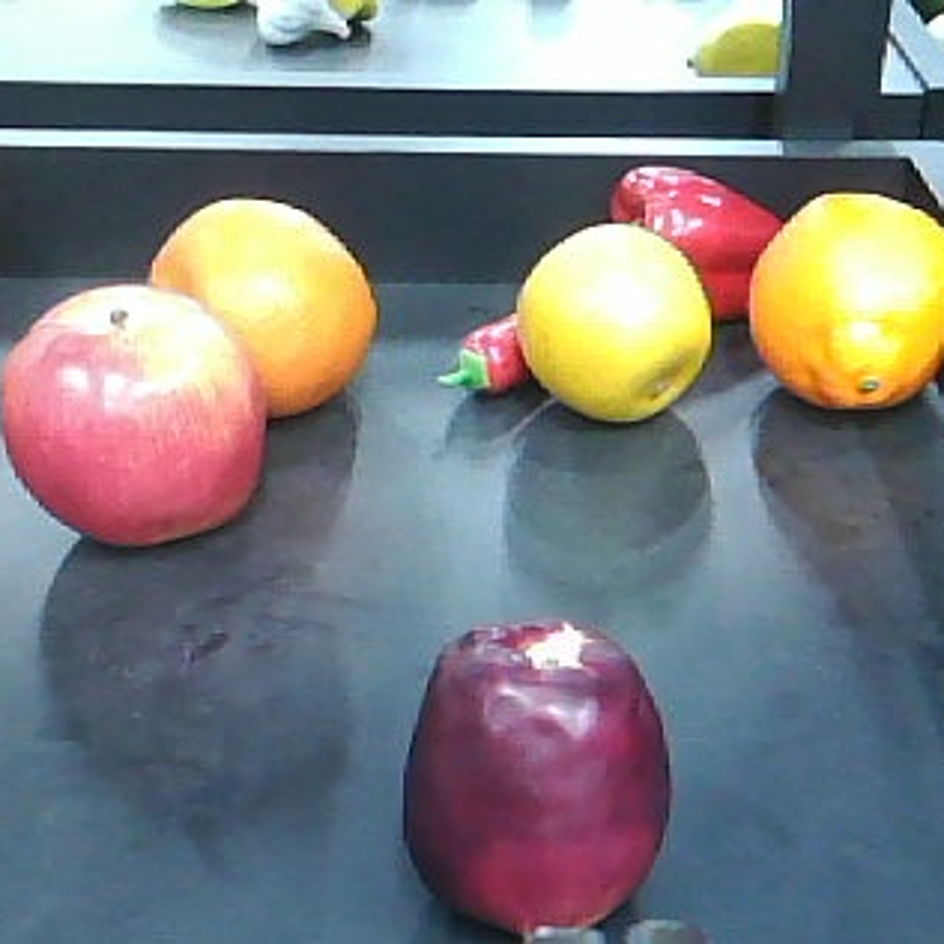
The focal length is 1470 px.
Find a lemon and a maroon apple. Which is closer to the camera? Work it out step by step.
Lemon: at (616, 315), depth ~ 62.3 cm
Maroon apple: at (536, 754), depth ~ 37.7 cm
Compare the depths: 37.7 < 62.3
Answer: maroon apple
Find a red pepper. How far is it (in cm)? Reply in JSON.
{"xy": [697, 210], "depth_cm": 72.8}
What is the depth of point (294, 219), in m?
0.644
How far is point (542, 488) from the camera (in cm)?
63.1
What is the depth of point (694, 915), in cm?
43.2
